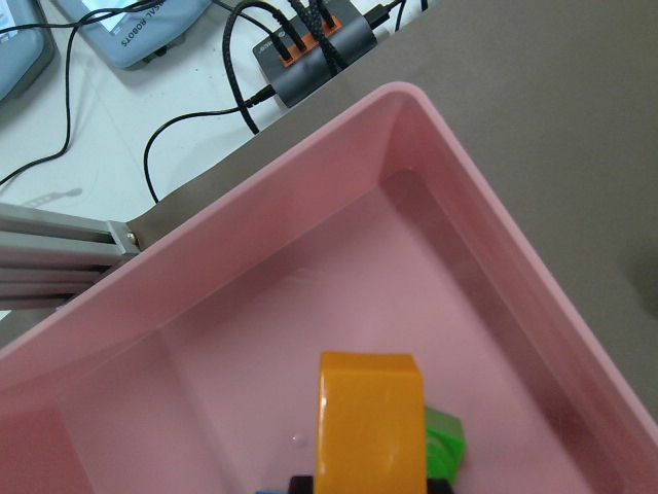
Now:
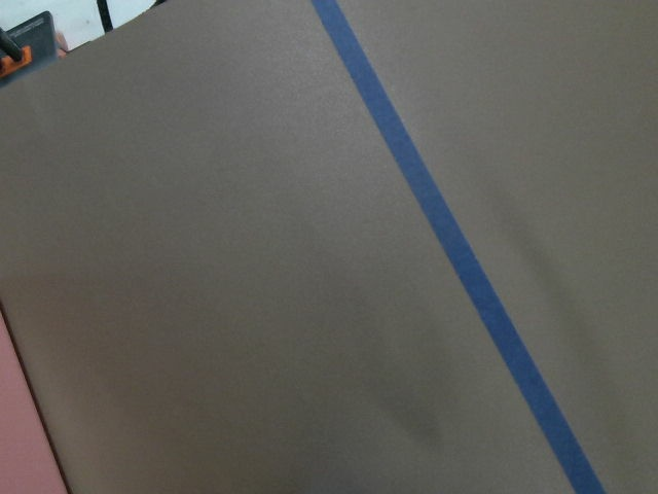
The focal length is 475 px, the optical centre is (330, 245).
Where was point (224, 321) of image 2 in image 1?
[600, 170]
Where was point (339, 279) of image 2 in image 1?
out of view
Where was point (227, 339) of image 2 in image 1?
[605, 181]
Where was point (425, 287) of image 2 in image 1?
out of view
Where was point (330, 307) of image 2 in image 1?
out of view
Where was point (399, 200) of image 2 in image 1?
out of view
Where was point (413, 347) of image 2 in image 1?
out of view
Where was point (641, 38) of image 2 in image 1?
out of view
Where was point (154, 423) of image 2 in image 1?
[559, 246]
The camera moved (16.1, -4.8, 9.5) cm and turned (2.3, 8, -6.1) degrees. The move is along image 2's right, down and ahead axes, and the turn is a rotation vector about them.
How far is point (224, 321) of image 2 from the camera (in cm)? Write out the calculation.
Same point in image 1: (600, 170)
Lens distortion: small
Corrected for the turn = (600, 170) rotated by (-2.3, -8, 6.1) degrees = (522, 217)
Parallax in x = 522 - 224 = 298 px
Pixels from centre = 522 - 330 = 192 px
Depth = (focal length * move right - pixels from centre * move ahead) / parallax = (475 * 16.1 - 192 * 9.5) / 298 = (7647.5 - 1824) / 298 = 5823.5 / 298 = 19.5 cm
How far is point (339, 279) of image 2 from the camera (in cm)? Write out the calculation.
Same point in image 1: out of view, so can't triangulate
Depth by eye: about 19.4 cm
